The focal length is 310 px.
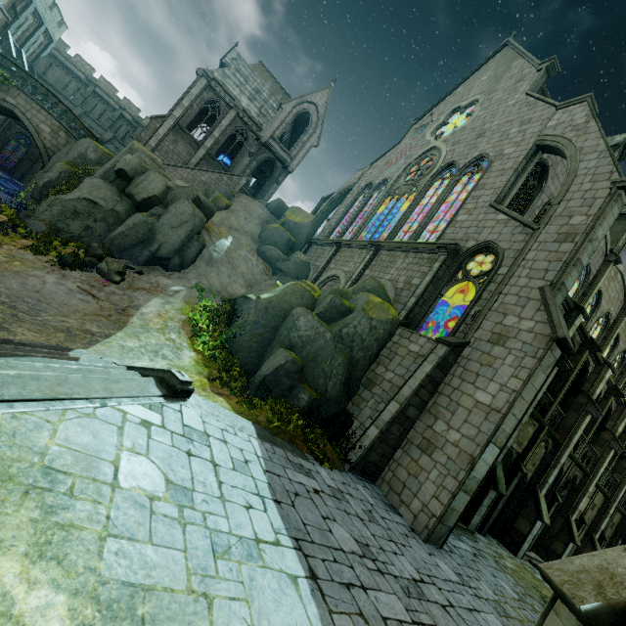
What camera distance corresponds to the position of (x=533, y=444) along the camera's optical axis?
654 inches

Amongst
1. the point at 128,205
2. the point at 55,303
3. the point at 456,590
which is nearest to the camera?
the point at 456,590

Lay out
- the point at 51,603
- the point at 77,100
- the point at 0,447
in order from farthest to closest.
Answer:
the point at 77,100 → the point at 0,447 → the point at 51,603

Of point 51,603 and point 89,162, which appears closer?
point 51,603

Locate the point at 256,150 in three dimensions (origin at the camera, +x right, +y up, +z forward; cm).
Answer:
(-567, 1643, 3158)

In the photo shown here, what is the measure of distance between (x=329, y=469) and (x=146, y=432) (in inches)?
243

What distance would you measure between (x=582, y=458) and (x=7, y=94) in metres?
46.7

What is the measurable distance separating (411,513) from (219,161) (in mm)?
32200

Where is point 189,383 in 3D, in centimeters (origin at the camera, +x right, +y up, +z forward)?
(-296, -169, 748)

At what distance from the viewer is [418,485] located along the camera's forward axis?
34.3 ft

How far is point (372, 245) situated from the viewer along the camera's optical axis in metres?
20.0

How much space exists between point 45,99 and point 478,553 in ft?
132

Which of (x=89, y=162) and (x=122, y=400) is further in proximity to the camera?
(x=89, y=162)

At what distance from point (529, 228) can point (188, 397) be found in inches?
572

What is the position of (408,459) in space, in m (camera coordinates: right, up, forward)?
(3.42, -5.24, 11.21)

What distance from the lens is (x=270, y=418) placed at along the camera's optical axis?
980 centimetres

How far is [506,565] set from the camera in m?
13.4

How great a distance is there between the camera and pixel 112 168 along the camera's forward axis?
19.3 m

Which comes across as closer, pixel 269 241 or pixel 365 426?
pixel 365 426

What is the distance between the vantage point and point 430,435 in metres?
11.1

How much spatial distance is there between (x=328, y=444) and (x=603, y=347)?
85.4 ft

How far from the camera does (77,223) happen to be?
16438mm

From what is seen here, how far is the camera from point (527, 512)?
1733cm
